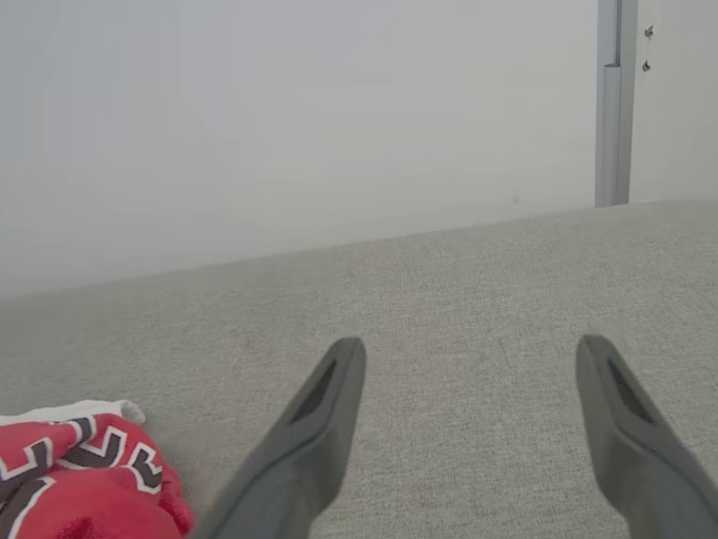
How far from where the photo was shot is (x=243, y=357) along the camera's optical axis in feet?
1.112

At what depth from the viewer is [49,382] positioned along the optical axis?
1.181 ft

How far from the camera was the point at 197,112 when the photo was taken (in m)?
0.598

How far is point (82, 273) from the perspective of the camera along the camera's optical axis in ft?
2.290

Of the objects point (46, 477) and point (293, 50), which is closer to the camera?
point (46, 477)

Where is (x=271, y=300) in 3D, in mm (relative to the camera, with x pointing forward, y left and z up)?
(397, 61, -22)

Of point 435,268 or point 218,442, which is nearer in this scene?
point 218,442

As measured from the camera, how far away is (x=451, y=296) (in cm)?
35.3

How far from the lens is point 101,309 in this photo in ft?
1.468

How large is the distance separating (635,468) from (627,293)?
0.918 feet

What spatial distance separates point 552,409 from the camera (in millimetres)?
248

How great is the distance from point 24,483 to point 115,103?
48.0 centimetres

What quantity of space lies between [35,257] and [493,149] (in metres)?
0.560

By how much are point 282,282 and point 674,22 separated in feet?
1.834

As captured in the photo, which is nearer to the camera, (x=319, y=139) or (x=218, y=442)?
(x=218, y=442)

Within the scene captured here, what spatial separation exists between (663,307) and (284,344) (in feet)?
0.781

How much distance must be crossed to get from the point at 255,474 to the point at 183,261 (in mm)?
637

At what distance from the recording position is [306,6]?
54.2 cm

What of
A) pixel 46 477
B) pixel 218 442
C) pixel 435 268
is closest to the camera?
pixel 46 477

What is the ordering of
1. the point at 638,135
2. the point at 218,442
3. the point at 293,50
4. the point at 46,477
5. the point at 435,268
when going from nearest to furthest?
the point at 46,477, the point at 218,442, the point at 435,268, the point at 293,50, the point at 638,135

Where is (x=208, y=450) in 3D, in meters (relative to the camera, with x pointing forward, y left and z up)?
(0.276, 0.072, -0.090)

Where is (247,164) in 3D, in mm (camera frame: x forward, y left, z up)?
(623, 123, 119)

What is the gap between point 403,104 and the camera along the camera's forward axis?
583mm
